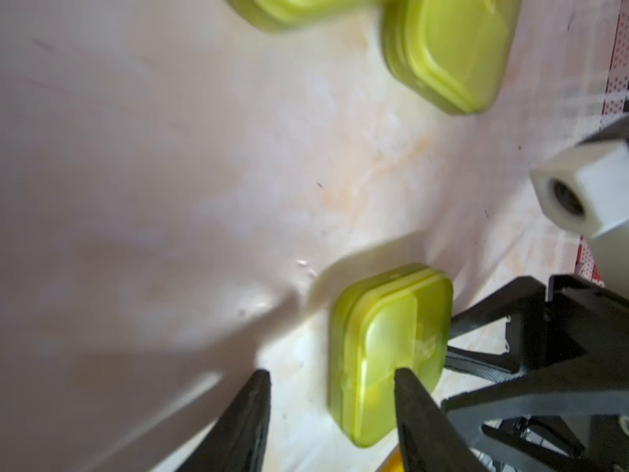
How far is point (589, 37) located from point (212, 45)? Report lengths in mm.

397 mm

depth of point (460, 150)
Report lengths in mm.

148 mm

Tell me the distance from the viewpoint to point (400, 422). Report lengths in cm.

8.6 cm

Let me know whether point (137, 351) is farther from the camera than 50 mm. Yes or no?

yes

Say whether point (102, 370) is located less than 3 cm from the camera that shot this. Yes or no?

no

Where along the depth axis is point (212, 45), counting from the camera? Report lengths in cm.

6.9 cm

